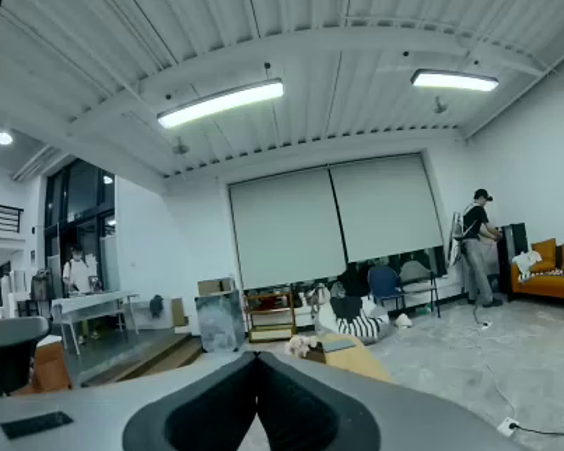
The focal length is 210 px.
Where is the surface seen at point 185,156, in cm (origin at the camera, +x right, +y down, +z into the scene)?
(-151.1, -113.7, 309.4)

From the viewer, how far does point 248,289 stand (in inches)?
133.95

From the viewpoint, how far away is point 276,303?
3.295 m

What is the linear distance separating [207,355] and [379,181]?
3903mm

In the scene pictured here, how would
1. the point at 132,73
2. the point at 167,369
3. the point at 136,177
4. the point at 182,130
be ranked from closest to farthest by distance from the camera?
the point at 132,73 < the point at 167,369 < the point at 182,130 < the point at 136,177

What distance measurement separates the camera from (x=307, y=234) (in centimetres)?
350.3

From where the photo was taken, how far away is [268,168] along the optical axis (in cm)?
350.7

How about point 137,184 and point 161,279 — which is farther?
point 161,279

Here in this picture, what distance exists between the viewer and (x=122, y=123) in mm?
1971

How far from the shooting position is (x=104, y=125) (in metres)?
1.861

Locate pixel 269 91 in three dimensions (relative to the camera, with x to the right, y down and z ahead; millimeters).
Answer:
(-90, -1199, 1745)

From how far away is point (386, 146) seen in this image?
3.387 meters

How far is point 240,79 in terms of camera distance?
1.920m

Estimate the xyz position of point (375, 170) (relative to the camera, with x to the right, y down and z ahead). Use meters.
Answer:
(1.659, -0.990, 3.608)

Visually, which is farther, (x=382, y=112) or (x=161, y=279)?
(x=161, y=279)

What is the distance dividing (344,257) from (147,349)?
3280mm

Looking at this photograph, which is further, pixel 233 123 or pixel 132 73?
pixel 233 123

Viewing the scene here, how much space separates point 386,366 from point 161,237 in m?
3.845

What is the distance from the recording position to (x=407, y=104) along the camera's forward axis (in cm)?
267.1

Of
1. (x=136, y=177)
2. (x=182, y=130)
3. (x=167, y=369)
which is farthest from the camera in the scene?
(x=136, y=177)

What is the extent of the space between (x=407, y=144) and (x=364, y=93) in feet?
5.015

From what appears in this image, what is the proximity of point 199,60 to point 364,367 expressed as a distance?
2570mm

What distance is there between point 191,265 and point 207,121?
7.502ft
